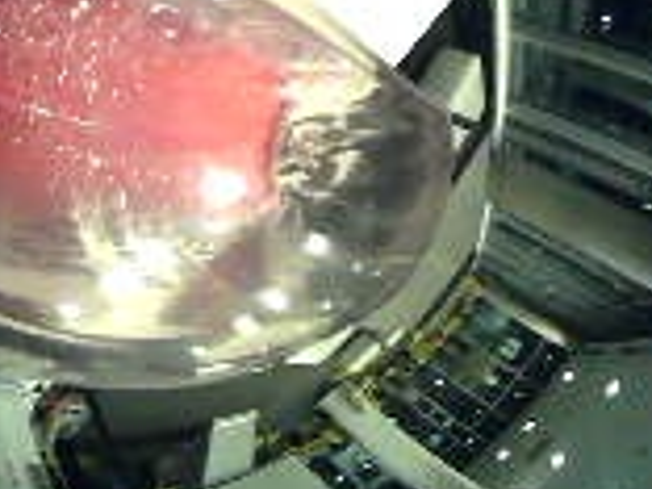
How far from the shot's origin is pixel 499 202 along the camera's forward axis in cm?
331.6

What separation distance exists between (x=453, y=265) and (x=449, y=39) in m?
1.43

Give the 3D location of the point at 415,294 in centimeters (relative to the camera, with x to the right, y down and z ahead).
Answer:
(42.8, 26.0, 160.8)

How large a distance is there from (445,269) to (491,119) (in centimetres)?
161.7

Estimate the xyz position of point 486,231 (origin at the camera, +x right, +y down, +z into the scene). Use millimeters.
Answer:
(2427, -27, 4760)

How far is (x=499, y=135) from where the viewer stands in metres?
2.67

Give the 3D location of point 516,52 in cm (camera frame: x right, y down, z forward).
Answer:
(175.8, -147.5, 220.6)

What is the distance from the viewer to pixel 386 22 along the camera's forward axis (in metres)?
0.40

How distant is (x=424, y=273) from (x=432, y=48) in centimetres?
130.7

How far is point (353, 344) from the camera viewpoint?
13.140ft

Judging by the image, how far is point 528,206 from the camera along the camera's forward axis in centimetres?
305.1

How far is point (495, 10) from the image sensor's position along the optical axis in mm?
1434

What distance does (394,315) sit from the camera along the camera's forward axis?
1.55m

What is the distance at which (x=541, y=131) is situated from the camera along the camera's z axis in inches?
106.07

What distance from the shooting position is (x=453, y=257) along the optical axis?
5.992 feet
